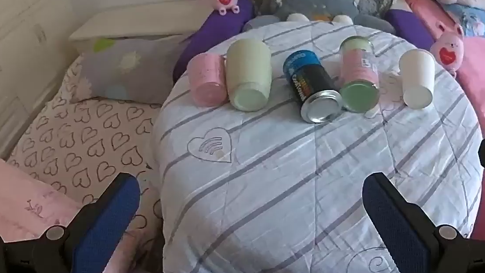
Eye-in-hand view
Input: Would sliding the pale green cup @ (248, 74) a little leftward in the image bring it nearer to the pink-and-green jar @ (358, 74)?
(a) no (b) yes
Output: (a) no
Input: Which object has less sideways clearance from the picture's right border, the pink-and-green jar @ (358, 74) or the pale green cup @ (248, 74)?
(a) the pale green cup (b) the pink-and-green jar
Output: (b) the pink-and-green jar
Input: Were the white paper cup @ (417, 78) and the small pink cup @ (205, 77) swapped, would the camera then see the white paper cup @ (417, 78) to the left or right of the small pink cup @ (205, 77)?
(a) left (b) right
Output: (a) left
Input: If x runs from the photo's left edge rightward, is the black-and-blue can @ (310, 85)'s x minus the white paper cup @ (417, 78)'s x positive?
(a) yes (b) no
Output: (b) no
Input: Scanning the image from right to left, is the small pink cup @ (205, 77) passed before the black-and-blue can @ (310, 85)?
(a) no (b) yes
Output: (a) no
